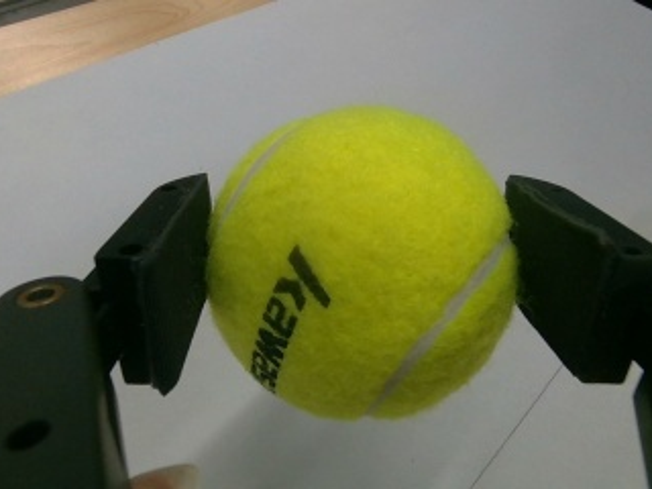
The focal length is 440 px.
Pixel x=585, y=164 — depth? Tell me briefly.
Measured from the camera, pixel x=585, y=164 is 276mm away.
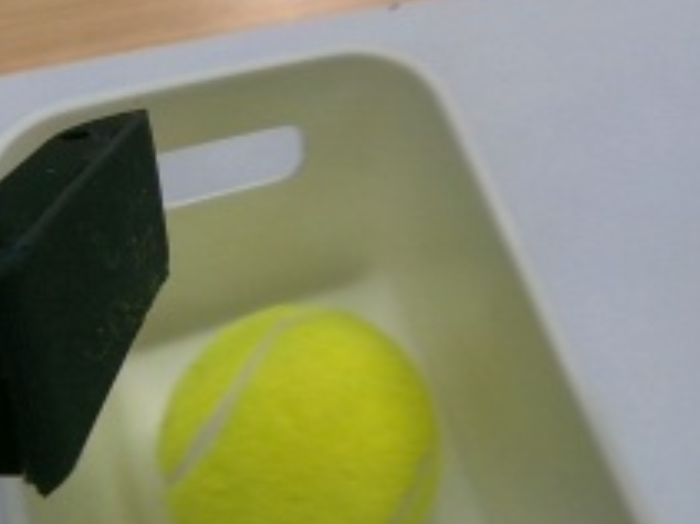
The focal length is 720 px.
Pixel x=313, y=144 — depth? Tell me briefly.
Measured from the camera, pixel x=313, y=144 is 184mm away.
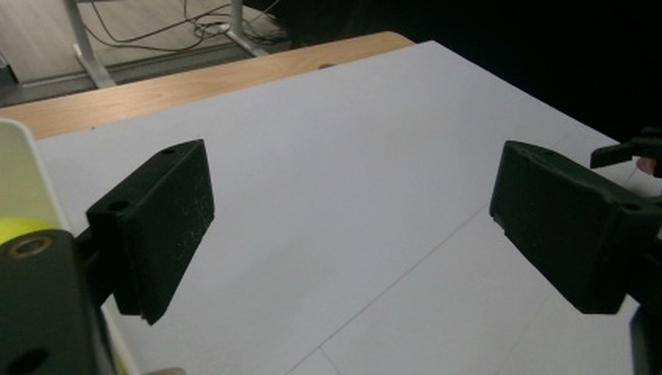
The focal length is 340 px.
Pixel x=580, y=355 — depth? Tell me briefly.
Measured from the camera, pixel x=580, y=355 is 260mm away.
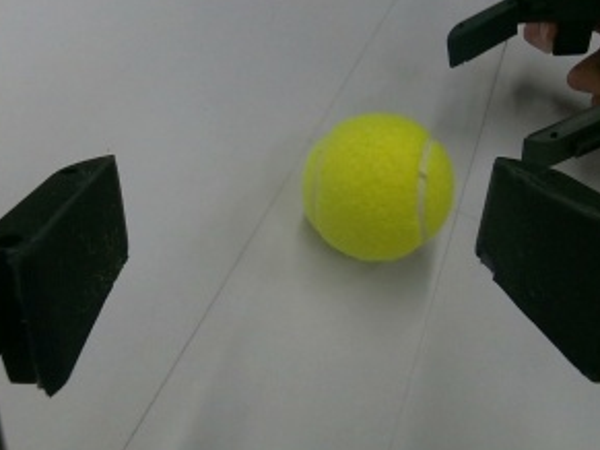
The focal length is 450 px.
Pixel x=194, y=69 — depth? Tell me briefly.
Measured from the camera, pixel x=194, y=69 is 278mm away.
